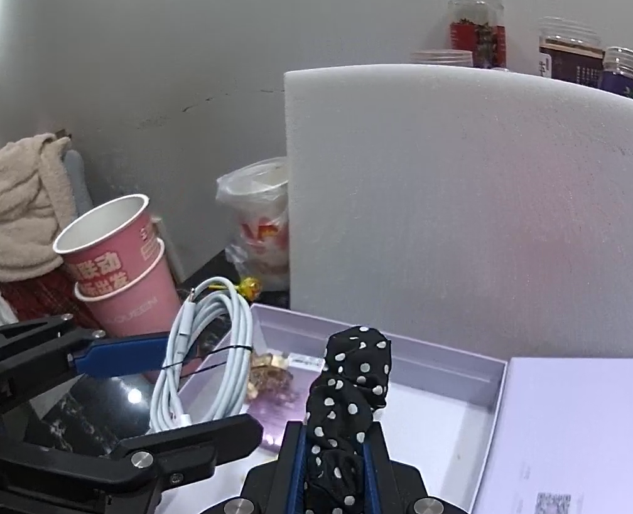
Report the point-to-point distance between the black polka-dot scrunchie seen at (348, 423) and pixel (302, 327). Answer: It comes to 223 millimetres.
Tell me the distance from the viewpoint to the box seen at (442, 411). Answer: Roughly 273 millimetres.
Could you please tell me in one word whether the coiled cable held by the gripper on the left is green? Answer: White
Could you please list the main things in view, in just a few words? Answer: Paper cups, cable, spotted fabric, open box, grippers, jars, towel
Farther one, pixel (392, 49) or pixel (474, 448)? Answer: Probably pixel (392, 49).
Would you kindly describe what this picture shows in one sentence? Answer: Two black grippers work over an open pale box, one holding a coiled cable and the other a piece of spotted fabric, with paper cups, a towel and jars in the background.
